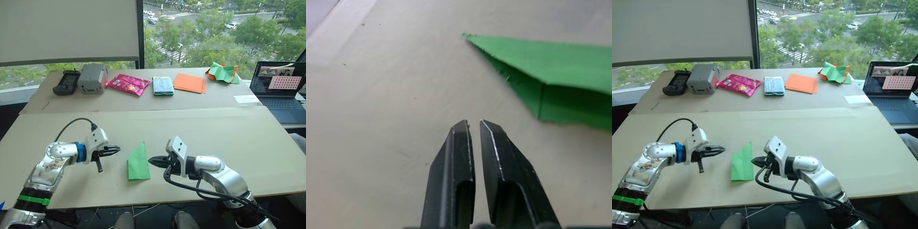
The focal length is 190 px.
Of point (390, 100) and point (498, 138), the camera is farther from point (390, 100).
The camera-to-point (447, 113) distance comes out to 5in.
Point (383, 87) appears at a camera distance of 6in.
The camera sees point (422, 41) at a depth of 7in.
